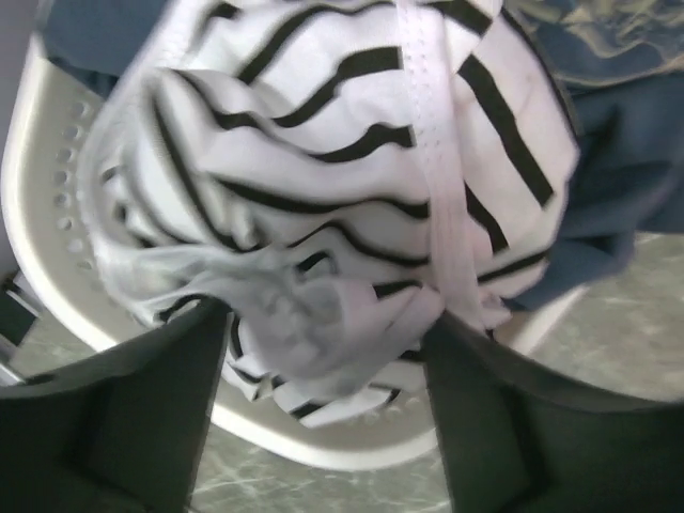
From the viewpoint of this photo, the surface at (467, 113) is 100 mm away.
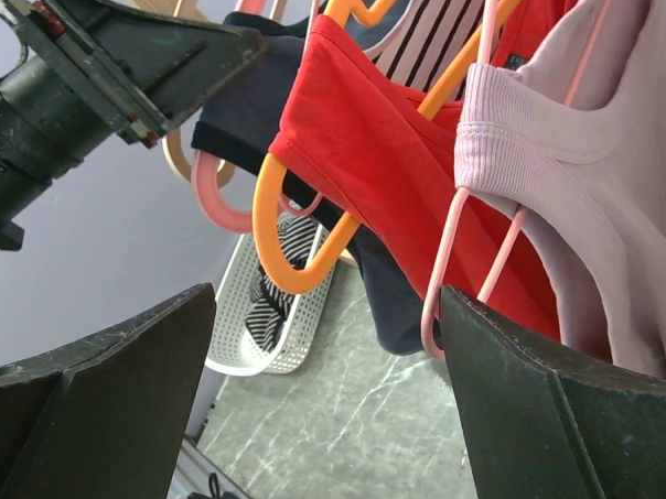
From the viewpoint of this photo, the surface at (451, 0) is 317 mm away.
